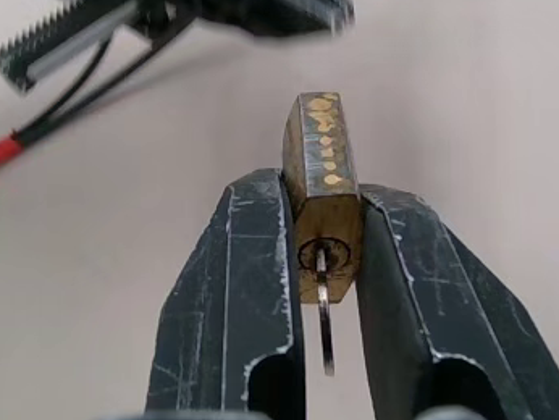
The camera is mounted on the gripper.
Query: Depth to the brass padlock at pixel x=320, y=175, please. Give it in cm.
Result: About 9.2 centimetres.
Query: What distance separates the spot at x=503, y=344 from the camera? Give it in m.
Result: It's about 0.065 metres away.
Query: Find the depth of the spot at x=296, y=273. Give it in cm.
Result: Looks like 7.1 centimetres.
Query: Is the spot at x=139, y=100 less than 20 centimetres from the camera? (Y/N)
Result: N
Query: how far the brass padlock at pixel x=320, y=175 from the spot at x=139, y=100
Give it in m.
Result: Just about 0.245 metres.
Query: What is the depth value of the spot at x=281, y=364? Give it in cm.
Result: Its depth is about 6.2 centimetres.
